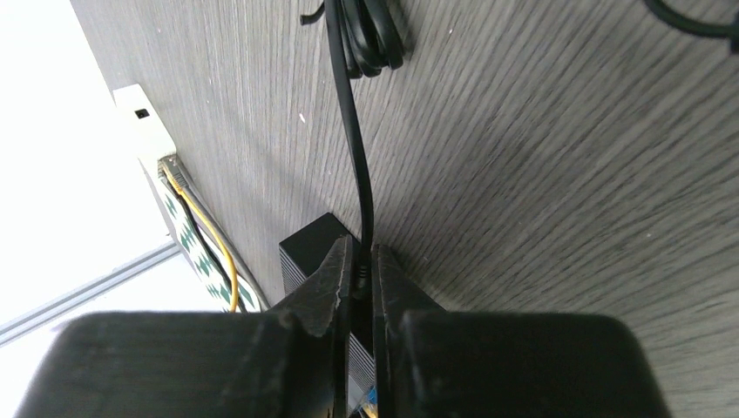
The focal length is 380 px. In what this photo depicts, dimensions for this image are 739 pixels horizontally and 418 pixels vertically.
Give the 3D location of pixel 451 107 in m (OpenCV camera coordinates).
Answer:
(0.020, -0.025, 0.093)

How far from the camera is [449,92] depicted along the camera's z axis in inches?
3.58

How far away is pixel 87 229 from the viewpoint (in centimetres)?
69.7

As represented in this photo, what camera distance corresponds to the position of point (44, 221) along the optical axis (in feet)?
2.04

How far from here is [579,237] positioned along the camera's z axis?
0.08 metres

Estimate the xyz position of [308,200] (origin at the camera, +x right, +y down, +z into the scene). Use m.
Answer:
(-0.031, -0.005, 0.184)

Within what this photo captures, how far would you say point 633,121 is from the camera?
0.212 ft

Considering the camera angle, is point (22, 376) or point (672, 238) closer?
point (672, 238)

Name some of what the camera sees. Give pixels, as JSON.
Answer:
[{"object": "thin black cable", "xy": [353, 131]}]

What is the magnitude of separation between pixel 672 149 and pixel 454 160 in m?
0.05

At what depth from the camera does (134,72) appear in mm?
341

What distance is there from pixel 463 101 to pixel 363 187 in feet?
0.14

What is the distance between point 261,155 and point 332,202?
2.40 inches

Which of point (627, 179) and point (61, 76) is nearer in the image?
point (627, 179)

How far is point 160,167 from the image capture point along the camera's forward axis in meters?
0.38

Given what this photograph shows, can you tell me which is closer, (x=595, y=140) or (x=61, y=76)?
(x=595, y=140)

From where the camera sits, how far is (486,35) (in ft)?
0.25

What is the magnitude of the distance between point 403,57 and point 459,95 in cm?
1.9
